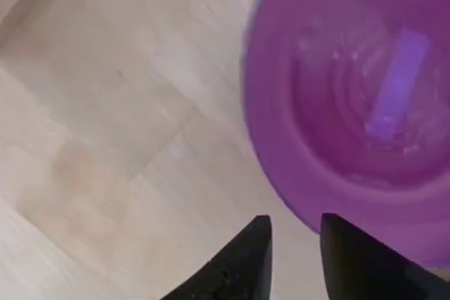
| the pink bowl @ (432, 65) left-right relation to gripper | Right. |
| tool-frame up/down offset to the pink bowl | 4.2 cm up. |
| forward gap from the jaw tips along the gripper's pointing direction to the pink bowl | 5.6 cm. |
